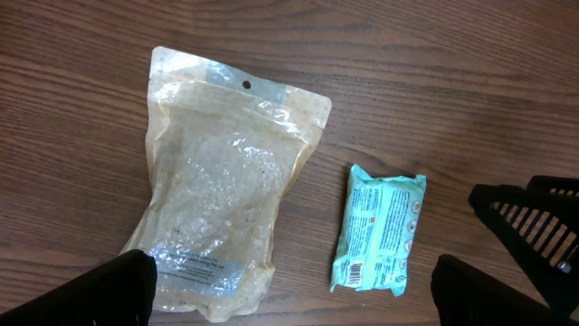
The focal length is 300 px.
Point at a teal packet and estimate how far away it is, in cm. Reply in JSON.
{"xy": [384, 198], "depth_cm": 27.7}
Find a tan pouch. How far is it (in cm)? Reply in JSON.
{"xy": [238, 123], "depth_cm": 25.0}
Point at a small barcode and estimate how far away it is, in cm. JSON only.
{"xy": [355, 275], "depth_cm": 28.8}
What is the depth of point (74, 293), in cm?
6.5
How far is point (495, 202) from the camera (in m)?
0.197
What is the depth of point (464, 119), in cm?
30.9
